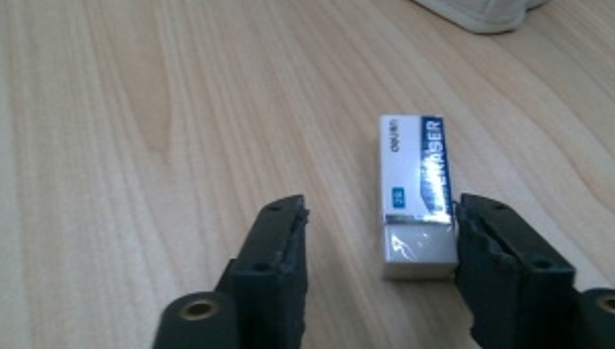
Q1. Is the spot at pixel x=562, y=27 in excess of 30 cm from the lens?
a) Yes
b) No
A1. b

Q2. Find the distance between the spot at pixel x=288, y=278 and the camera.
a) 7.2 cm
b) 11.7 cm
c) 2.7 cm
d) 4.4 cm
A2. a

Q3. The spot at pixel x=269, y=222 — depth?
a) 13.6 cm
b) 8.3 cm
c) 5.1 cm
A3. b

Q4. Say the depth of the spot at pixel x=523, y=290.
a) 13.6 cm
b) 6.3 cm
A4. b

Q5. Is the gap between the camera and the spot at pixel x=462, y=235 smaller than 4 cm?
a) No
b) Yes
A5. a

